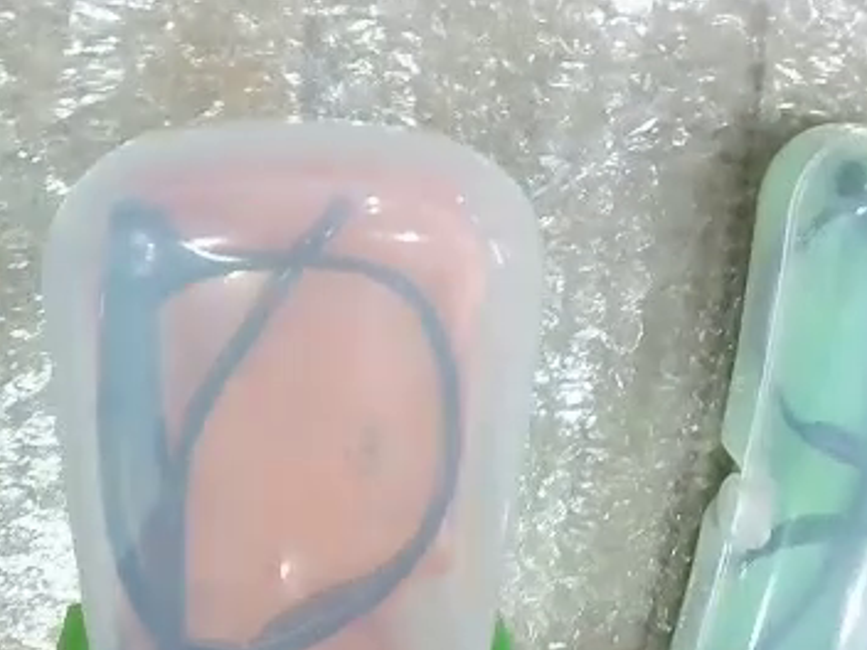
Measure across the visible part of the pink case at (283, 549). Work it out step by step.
True span ~ 5.6 cm
Edge pixels: (75, 549), (503, 549)
Span in the image = 503 - 75 = 428 px
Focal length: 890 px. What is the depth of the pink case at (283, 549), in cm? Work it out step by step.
Depth = focal length * true span / span in the image = 890 * 5.6 / 428 = 11.6 cm
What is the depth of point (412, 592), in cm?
11.3
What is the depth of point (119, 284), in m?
0.10
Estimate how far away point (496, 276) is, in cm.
10.1
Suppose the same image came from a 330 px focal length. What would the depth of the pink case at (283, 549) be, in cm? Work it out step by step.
Depth = focal length * true span / span in the image = 330 * 5.6 / 428 = 4.3 cm
